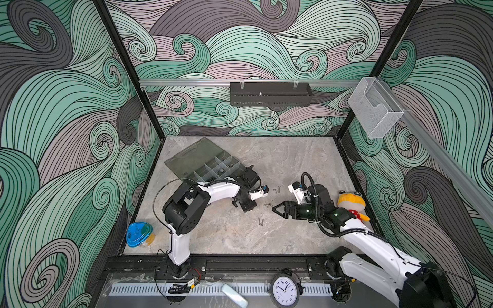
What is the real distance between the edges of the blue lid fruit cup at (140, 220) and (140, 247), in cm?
9.9
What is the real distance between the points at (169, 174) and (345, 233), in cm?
88.1
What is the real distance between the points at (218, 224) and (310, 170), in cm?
58.5
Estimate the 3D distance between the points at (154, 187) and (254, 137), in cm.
66.1
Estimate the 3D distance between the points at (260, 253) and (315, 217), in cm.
31.9
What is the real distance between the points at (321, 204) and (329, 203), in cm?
2.7
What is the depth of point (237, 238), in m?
0.832
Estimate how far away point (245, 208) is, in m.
0.822
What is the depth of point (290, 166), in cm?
108.6
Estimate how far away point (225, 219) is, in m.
0.887
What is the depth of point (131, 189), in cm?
94.3
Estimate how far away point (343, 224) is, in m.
0.561
